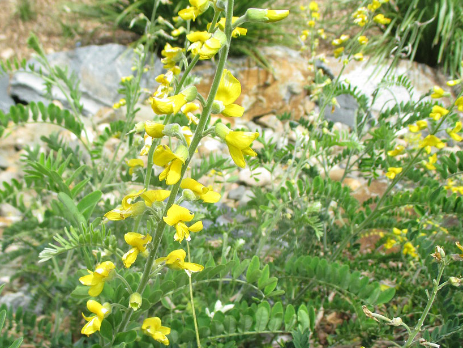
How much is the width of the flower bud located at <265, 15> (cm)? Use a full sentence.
Measured across, the flower bud located at <265, 15> comes to 0.7 centimetres.
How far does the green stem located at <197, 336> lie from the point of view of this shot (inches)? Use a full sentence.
Seen from the camera, the green stem located at <197, 336> lies at a depth of 13.9 inches.
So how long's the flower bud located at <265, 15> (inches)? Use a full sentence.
In real life, the flower bud located at <265, 15> is about 0.8 inches long.
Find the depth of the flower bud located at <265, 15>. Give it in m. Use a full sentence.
The distance between the lens and the flower bud located at <265, 15> is 0.284 metres.
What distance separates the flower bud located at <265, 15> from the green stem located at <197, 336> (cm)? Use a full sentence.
The straight-line distance between the flower bud located at <265, 15> and the green stem located at <197, 336> is 19.6 centimetres.
